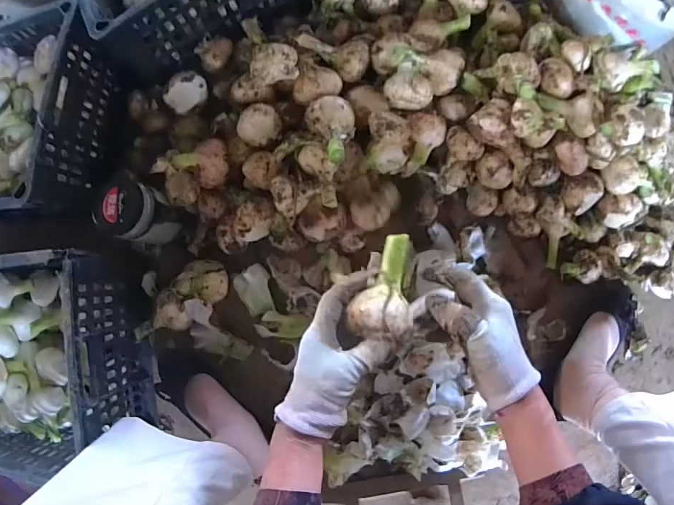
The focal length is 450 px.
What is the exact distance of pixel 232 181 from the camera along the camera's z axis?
597 mm

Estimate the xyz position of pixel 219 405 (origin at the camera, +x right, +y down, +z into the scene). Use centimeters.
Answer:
(-16.3, 20.4, 56.8)

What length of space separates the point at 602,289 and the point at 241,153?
0.561m

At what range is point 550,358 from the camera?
60.4 cm

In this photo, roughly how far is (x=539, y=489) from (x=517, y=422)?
0.211 feet

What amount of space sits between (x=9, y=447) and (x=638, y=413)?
89.2 cm

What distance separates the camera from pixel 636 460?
15.27 inches

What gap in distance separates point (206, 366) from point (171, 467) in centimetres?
22.2

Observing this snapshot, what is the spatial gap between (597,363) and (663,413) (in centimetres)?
14.0

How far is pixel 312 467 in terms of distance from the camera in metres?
0.359

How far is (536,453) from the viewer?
33.4cm

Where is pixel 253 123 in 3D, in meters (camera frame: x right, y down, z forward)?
(-0.105, -0.164, 0.544)

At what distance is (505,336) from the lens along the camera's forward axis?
1.171 ft

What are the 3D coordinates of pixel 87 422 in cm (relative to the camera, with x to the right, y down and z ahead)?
(-30.7, 19.2, 45.1)

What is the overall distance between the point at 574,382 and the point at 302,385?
0.390m

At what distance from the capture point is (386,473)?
0.614 meters

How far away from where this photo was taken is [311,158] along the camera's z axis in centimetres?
53.1

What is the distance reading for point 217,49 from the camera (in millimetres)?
588
